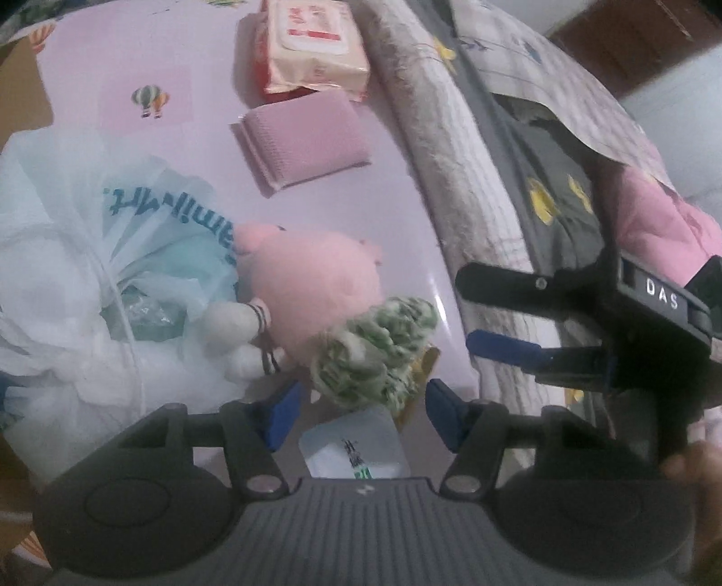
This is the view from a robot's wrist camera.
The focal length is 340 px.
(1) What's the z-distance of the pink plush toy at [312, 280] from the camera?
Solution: around 19.2cm
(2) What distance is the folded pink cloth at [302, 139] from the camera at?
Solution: around 26.5cm
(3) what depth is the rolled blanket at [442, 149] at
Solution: around 29.9cm
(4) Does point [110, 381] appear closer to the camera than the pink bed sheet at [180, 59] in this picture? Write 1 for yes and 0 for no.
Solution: 1
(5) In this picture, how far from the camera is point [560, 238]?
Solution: around 36.9cm
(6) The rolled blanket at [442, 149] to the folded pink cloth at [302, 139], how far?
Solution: around 13.6cm
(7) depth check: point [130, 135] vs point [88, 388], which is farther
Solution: point [130, 135]
